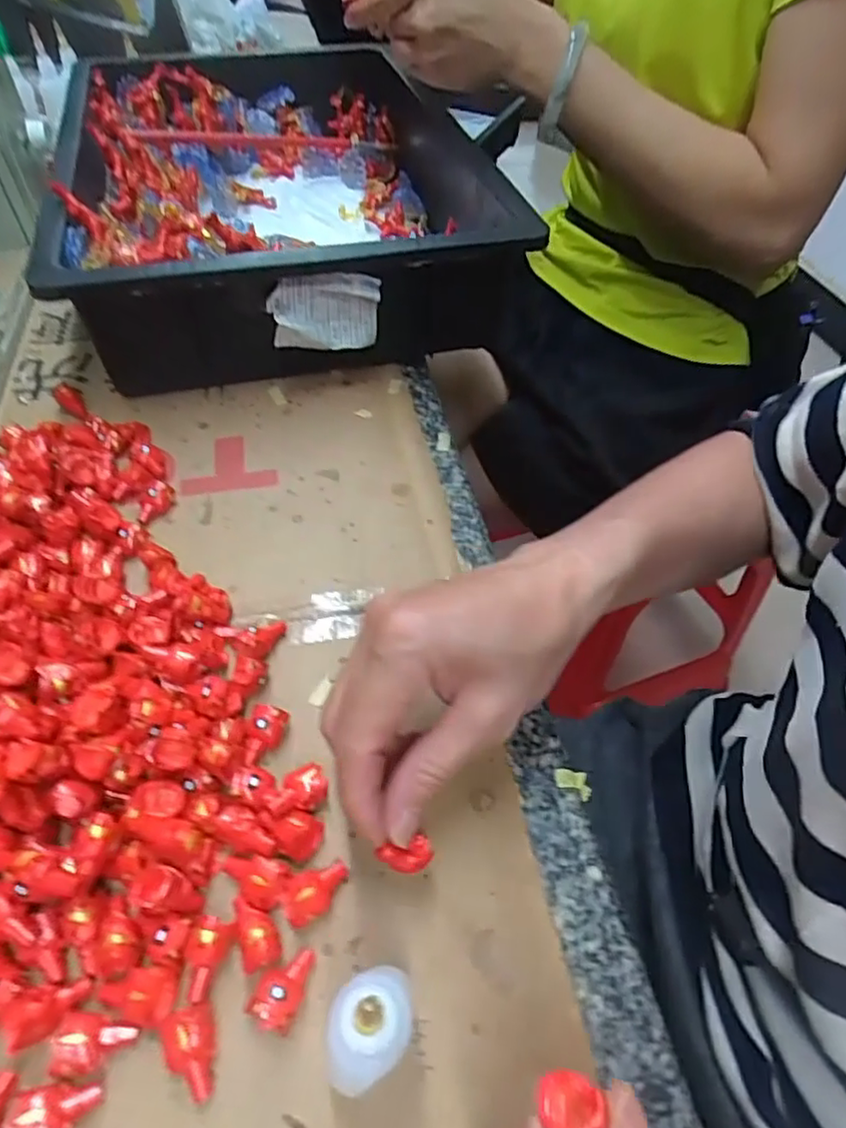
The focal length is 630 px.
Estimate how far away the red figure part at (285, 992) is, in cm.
22.1
